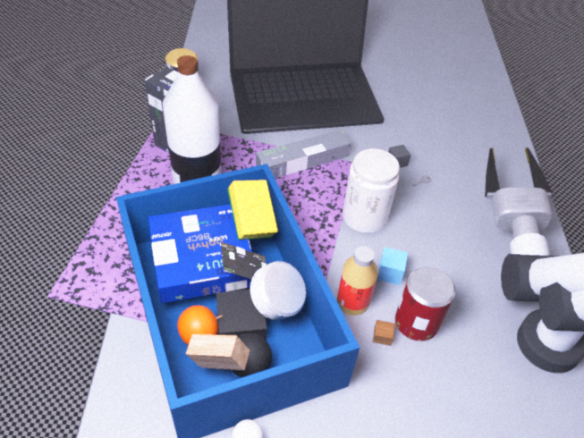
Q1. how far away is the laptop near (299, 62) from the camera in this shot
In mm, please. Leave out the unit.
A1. 1407

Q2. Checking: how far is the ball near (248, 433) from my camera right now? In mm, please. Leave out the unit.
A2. 802

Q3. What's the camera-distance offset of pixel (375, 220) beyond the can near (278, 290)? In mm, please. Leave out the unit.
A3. 186

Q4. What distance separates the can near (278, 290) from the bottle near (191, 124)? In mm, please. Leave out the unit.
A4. 294

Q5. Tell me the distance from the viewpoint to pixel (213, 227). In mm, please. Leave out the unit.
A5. 975

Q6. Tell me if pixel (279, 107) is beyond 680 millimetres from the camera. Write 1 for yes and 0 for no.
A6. 1

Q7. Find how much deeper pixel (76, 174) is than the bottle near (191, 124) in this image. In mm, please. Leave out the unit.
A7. 1413

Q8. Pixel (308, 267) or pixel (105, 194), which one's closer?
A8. pixel (308, 267)

